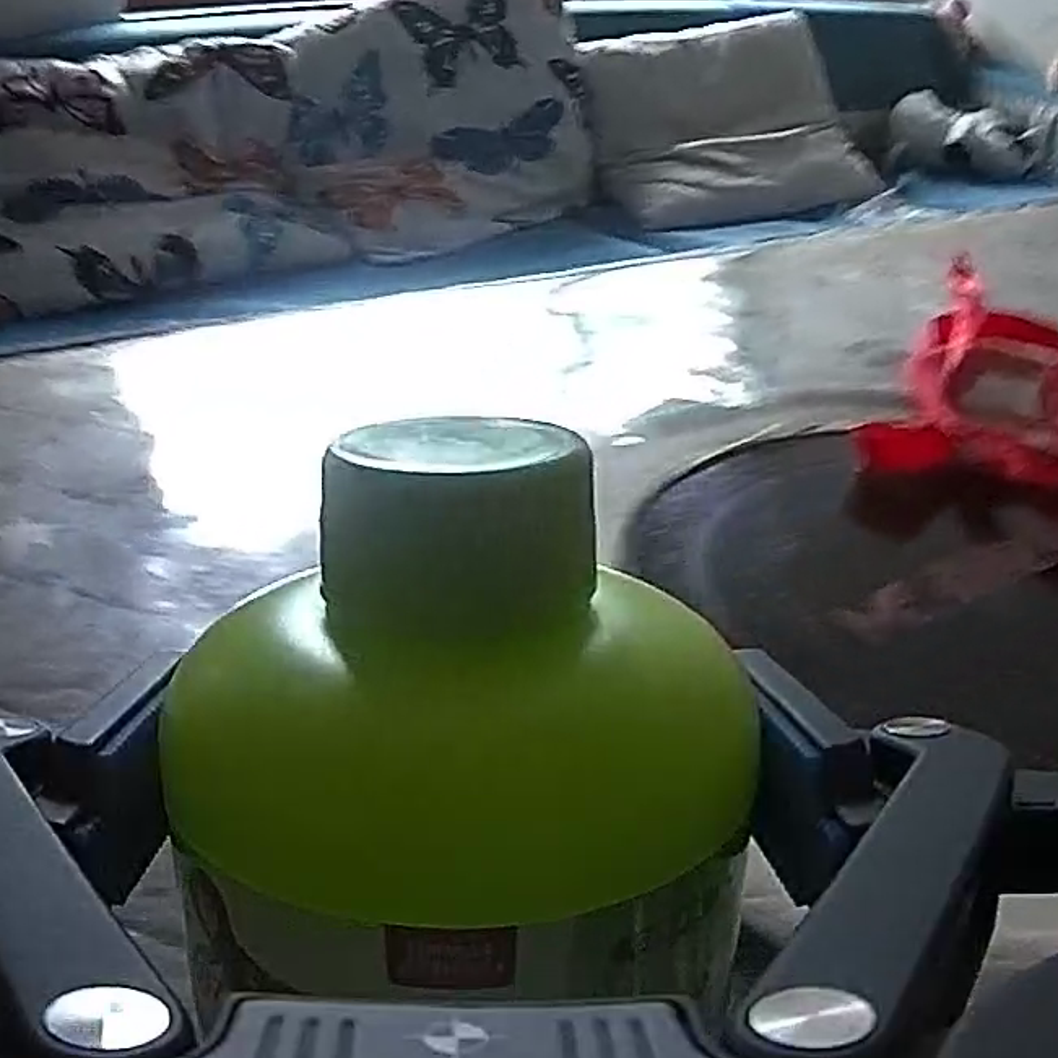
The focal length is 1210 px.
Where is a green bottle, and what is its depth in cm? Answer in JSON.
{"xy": [459, 756], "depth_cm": 10.1}
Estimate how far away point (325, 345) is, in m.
0.565
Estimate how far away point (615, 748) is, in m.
0.103
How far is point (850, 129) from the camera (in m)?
2.579
